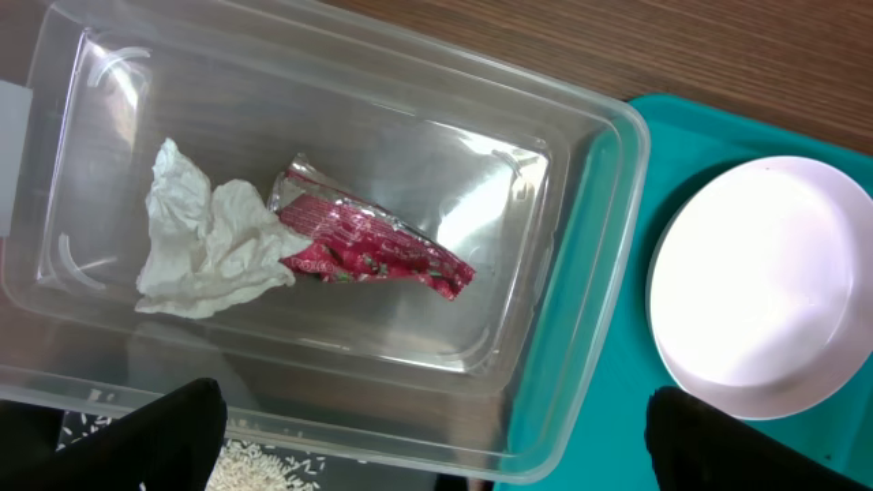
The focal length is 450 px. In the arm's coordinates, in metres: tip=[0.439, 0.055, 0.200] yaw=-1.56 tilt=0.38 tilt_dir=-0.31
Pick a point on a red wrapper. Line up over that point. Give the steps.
Red wrapper: at (368, 247)
Spot straight below the gripper: (399, 276)
Error right in the picture ≈ -0.018 m
Error up in the picture ≈ 0.018 m
Picture right, in the arm's axes = (cos(yaw), sin(yaw)) = (cos(-1.56), sin(-1.56)) = (0.011, -1.000)
Picture up, in the arm's axes = (-sin(yaw), cos(yaw)) = (1.000, 0.011)
Move = error right × picture right + error up × picture up = -0.018 × (0.011, -1.000) + 0.018 × (1.000, 0.011) = (0.018, 0.018) m
New position = tip + move = (0.439, 0.055) + (0.018, 0.018) = (0.457, 0.073) m
Length of the move = √(0.018² + 0.018²) = 0.025 m
Lined up before the move (within 0.02 m)? 0.025 ≥ 0.02, so no
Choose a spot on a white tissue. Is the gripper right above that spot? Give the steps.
White tissue: at (223, 240)
Spot straight below the gripper: (399, 276)
Error right in the picture ≈ -0.096 m
Error up in the picture ≈ 0.023 m
Picture right, in the arm's axes = (cos(yaw), sin(yaw)) = (cos(-1.56), sin(-1.56)) = (0.011, -1.000)
Picture up, in the arm's axes = (-sin(yaw), cos(yaw)) = (1.000, 0.011)
Move = error right × picture right + error up × picture up = -0.096 × (0.011, -1.000) + 0.023 × (1.000, 0.011) = (0.022, 0.096) m
New position = tip + move = (0.439, 0.055) + (0.022, 0.096) = (0.461, 0.151) m
Length of the move = √(0.022² + 0.096²) = 0.098 m
Lined up (within 0.02 m)? 0.098 ≥ 0.02, so no
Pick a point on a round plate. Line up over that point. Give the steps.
Round plate: at (761, 270)
Spot straight below the gripper: (399, 276)
Error right in the picture ≈ 0.263 m
Error up in the picture ≈ -0.002 m
Picture right, in the arm's axes = (cos(yaw), sin(yaw)) = (cos(-1.56), sin(-1.56)) = (0.011, -1.000)
Picture up, in the arm's axes = (-sin(yaw), cos(yaw)) = (1.000, 0.011)
Move = error right × picture right + error up × picture up = 0.263 × (0.011, -1.000) + (-0.002) × (1.000, 0.011) = (0.001, -0.263) m
New position = tip + move = (0.439, 0.055) + (0.001, -0.263) = (0.440, -0.208) m
Length of the move = √(0.001² + (-0.263)²) = 0.263 m
Lined up before the move (within 0.02 m)? 0.263 ≥ 0.02, so no
